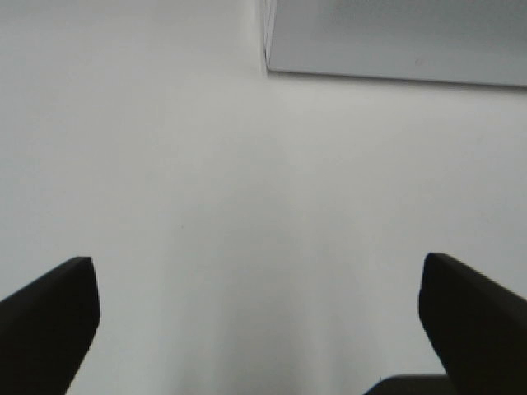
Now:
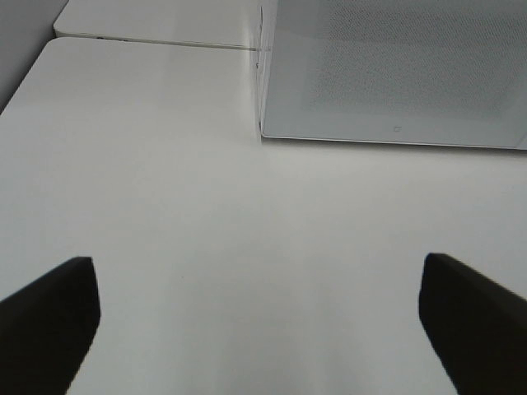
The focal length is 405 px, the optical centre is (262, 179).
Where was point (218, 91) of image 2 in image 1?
[219, 15]
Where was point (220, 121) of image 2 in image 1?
[221, 50]
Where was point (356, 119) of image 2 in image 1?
[373, 52]
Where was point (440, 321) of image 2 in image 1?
on the gripper
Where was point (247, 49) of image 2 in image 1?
out of view
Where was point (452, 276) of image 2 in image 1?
on the gripper
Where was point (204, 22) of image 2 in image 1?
out of view
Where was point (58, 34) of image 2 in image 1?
out of view
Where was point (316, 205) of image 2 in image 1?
[324, 147]
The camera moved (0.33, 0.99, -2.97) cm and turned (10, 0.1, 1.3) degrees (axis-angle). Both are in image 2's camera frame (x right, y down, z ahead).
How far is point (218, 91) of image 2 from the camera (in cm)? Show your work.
Same point in image 1: (219, 15)
Lens distortion: small
Corrected for the turn = (219, 15) rotated by (-10, -0.1, -1.3) degrees = (218, 94)
Shift in y = 94 - 91 = 3 px, too small to triangulate
Depth ≈ 58.0 cm
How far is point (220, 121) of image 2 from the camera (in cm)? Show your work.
Same point in image 1: (221, 50)
Lens distortion: small
Corrected for the turn = (221, 50) rotated by (-10, -0.1, -1.3) degrees = (220, 125)
Shift in y = 125 - 121 = 4 px, too small to triangulate
Depth ≈ 53.8 cm
